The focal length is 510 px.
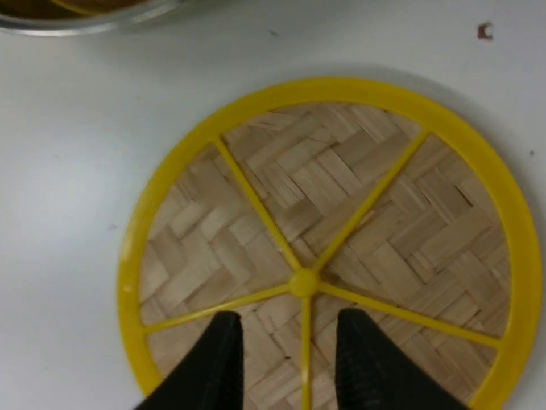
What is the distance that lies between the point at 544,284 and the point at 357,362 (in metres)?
0.211

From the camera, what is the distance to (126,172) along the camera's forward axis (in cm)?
31.9

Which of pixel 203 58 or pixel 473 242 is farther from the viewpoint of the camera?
pixel 203 58

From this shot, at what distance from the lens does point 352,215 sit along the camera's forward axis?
258 millimetres

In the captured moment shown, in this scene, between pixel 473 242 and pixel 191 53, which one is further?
pixel 191 53

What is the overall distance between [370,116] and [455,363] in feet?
0.430

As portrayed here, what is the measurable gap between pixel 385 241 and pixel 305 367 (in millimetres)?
73

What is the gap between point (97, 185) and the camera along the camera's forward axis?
322 mm

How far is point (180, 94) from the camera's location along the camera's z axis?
31.8cm

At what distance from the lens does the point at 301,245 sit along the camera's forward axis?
257 mm

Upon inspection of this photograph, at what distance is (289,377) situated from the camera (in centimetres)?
25.8

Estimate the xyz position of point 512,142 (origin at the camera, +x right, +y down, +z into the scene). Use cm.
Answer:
(12.6, -3.3, 27.5)

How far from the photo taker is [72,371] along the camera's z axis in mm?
312

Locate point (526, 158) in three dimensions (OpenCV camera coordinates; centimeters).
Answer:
(13.3, -2.5, 27.3)

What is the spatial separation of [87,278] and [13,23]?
0.485 feet

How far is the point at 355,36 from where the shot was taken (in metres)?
0.301

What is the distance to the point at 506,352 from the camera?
0.816 feet

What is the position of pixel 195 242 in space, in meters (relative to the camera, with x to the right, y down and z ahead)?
(-0.042, 0.020, 0.279)

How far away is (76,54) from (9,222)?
0.384ft

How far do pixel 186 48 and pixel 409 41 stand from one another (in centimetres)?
13.3
